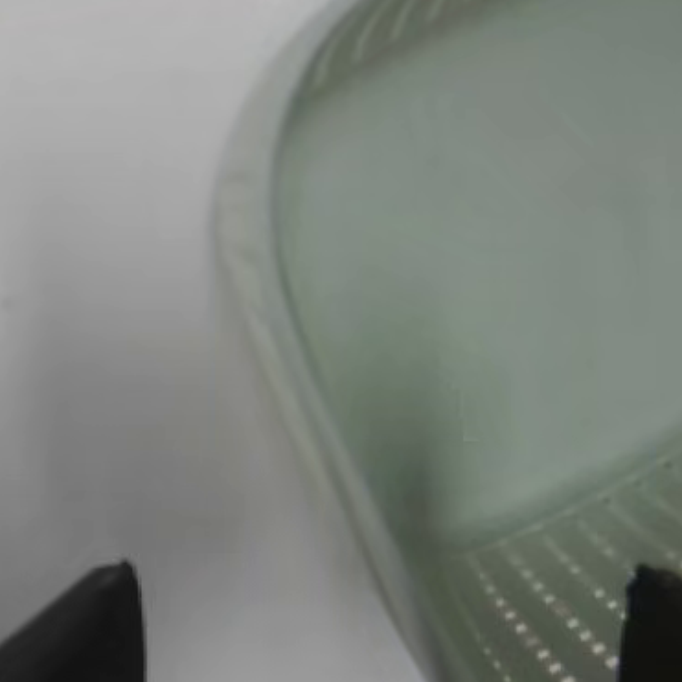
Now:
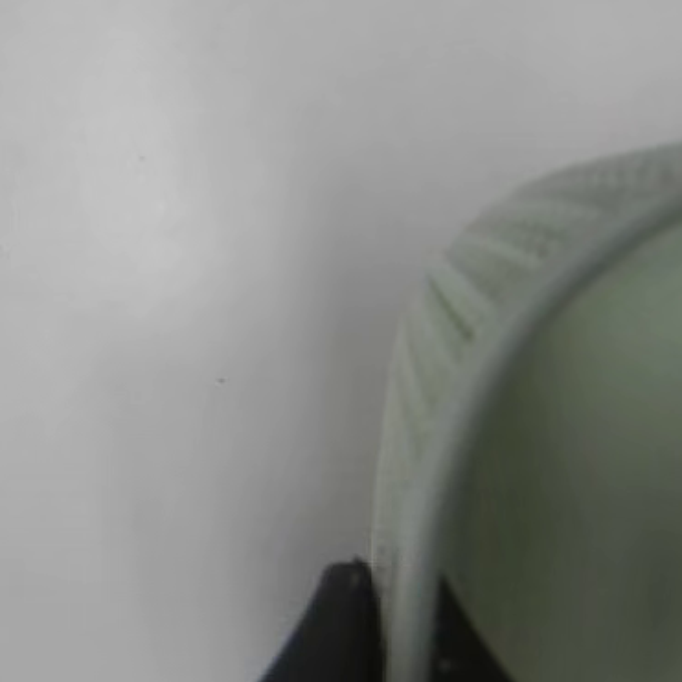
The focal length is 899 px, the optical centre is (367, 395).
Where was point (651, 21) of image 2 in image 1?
out of view
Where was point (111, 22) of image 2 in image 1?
out of view
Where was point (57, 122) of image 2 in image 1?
out of view
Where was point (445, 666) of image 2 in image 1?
on the gripper
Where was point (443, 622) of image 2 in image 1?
on the gripper
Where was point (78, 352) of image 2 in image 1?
out of view
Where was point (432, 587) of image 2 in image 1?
on the gripper
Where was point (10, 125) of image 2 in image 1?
out of view
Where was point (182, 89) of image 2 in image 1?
out of view
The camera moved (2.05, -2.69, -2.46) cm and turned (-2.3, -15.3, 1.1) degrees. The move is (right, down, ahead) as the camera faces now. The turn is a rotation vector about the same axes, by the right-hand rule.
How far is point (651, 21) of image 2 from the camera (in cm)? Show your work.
In image 1: out of view, so can't triangulate
Estimated depth: about 21.3 cm
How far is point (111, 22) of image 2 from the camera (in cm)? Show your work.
In image 1: out of view, so can't triangulate
Estimated depth: about 20.1 cm
